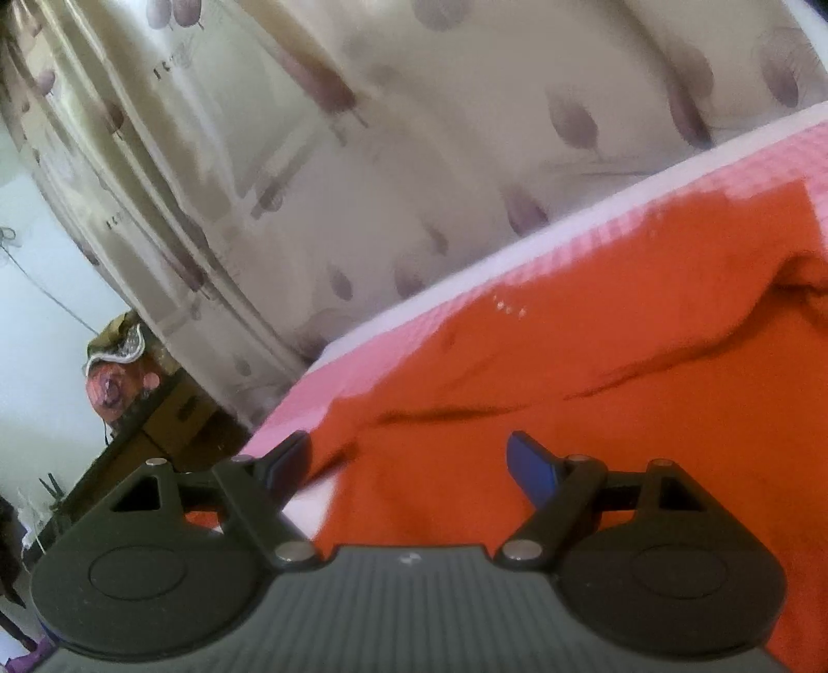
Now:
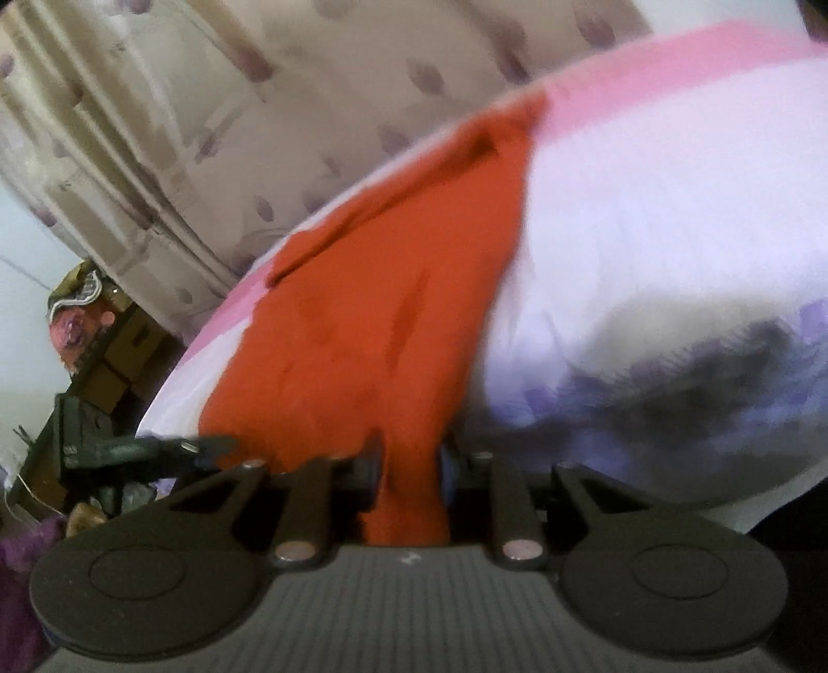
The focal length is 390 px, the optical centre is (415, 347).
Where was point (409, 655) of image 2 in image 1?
on the gripper
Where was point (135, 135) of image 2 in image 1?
[179, 176]
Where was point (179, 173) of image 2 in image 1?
[233, 227]
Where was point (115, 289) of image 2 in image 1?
[161, 348]
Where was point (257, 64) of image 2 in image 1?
[332, 88]
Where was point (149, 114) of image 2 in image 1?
[195, 150]
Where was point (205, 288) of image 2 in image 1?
[266, 364]
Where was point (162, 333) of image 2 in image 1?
[213, 408]
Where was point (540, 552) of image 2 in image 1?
on the gripper
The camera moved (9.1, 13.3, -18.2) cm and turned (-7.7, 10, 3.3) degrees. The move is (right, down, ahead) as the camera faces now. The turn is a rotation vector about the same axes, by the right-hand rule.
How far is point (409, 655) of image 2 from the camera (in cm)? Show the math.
In image 1: it moves with the camera, so can't triangulate
Depth by eye ≈ 3.7 cm
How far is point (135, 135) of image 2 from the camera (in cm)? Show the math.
In image 1: (179, 176)
Lens distortion: too large to triangulate
Depth by eye ≈ 66.7 cm
